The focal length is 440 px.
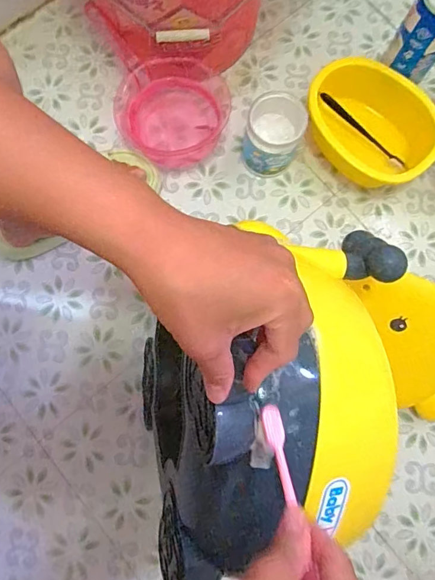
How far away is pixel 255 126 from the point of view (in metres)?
0.647

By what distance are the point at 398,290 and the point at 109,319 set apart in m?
0.422

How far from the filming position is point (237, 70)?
0.755m

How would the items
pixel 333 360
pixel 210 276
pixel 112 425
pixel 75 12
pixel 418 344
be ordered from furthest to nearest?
pixel 75 12 → pixel 112 425 → pixel 418 344 → pixel 333 360 → pixel 210 276

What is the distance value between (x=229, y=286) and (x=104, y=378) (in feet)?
1.656

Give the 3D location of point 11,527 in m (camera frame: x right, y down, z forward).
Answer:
(-0.298, 0.340, 0.654)

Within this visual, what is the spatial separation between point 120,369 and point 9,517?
259 millimetres

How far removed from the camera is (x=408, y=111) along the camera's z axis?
0.675 meters

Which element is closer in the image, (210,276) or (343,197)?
(210,276)

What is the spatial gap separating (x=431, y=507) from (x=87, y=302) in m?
0.601

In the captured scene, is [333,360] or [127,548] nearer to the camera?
[333,360]

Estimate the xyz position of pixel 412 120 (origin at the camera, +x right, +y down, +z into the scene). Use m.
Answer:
(0.303, -0.265, 0.678)

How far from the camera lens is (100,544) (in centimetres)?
65.4

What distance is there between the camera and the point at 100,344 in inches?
27.00

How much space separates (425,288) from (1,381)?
62.2 centimetres

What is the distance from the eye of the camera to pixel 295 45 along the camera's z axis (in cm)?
76.3

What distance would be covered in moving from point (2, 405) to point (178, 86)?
574 mm

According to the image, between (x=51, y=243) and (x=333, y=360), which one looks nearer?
(x=333, y=360)

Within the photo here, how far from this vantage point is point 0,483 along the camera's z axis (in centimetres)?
66.1

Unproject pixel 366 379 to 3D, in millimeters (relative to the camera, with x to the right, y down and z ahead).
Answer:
(138, 82, 421)

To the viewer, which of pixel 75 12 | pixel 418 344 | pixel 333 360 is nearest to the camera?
pixel 333 360

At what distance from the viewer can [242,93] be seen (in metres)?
0.757

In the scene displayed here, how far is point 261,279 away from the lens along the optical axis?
227mm
